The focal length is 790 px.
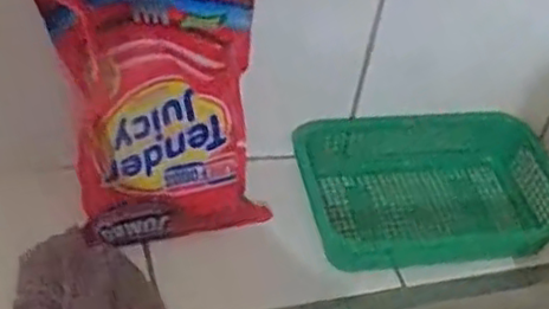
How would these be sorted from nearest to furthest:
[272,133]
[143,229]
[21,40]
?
[21,40] → [143,229] → [272,133]

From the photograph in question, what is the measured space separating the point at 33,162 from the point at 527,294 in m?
0.433

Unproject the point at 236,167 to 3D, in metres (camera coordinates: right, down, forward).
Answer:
(-0.032, 0.011, 0.645)

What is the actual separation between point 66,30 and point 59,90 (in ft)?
0.242

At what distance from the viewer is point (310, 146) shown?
706mm

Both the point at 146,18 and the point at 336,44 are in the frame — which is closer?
the point at 146,18

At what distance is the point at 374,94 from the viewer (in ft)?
2.255

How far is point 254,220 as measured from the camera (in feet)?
2.192

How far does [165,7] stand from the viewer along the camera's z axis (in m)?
0.564

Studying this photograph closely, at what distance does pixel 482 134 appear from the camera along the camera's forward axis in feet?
2.392

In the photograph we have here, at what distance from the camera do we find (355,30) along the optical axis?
0.635 m

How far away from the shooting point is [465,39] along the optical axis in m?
0.664

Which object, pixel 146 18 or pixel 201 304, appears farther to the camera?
pixel 201 304

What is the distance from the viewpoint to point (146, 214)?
62.4 cm

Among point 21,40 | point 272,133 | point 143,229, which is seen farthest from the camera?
point 272,133

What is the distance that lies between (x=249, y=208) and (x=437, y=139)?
0.190m

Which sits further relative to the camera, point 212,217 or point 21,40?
point 212,217

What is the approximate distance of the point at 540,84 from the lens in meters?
0.712

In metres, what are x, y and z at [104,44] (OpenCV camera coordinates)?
(-0.126, -0.082, 0.581)

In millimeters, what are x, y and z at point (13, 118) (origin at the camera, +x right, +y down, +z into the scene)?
(-214, -29, 640)

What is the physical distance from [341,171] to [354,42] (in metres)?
0.129

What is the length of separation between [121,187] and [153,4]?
0.145 meters

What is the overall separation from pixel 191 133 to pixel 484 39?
26.0 cm
